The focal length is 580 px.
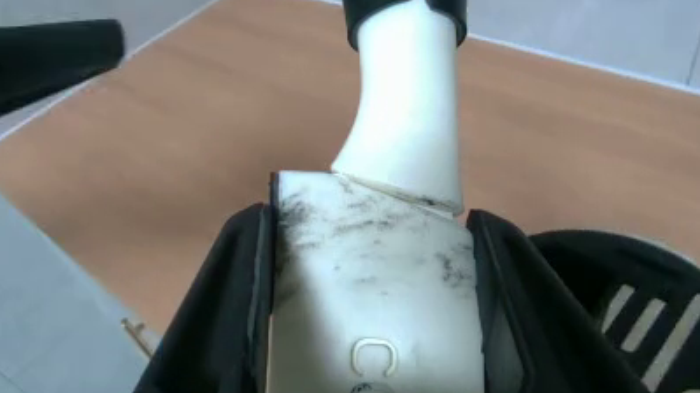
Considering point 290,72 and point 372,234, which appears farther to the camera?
point 290,72

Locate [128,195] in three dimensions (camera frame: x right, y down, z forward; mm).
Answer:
(-295, -1, 754)

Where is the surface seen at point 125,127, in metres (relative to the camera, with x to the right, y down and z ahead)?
(-0.347, -0.106, 0.882)

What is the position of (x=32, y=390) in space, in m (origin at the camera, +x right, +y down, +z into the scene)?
(-0.597, 0.363, 1.022)

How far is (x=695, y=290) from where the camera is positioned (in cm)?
28.7

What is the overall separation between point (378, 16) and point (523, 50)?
2.250ft

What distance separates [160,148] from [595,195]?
1.880ft

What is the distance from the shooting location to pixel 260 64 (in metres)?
0.93

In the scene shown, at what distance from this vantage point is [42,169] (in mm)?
832

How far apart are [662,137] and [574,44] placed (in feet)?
0.53

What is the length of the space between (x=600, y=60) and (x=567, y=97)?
0.183 ft

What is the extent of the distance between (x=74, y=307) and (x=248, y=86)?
0.54 meters

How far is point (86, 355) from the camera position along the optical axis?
1.09 metres

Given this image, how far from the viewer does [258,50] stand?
958mm

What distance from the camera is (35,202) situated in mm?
785

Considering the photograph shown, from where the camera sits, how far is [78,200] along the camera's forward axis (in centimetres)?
76.6

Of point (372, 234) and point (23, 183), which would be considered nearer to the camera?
point (372, 234)

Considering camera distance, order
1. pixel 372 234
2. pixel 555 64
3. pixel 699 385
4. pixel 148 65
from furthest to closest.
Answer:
1. pixel 148 65
2. pixel 555 64
3. pixel 699 385
4. pixel 372 234

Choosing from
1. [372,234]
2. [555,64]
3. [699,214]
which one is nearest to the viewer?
[372,234]

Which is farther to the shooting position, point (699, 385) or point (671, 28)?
point (671, 28)

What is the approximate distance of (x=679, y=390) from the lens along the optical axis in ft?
0.85

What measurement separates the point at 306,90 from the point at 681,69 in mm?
476

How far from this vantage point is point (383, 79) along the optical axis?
145 millimetres
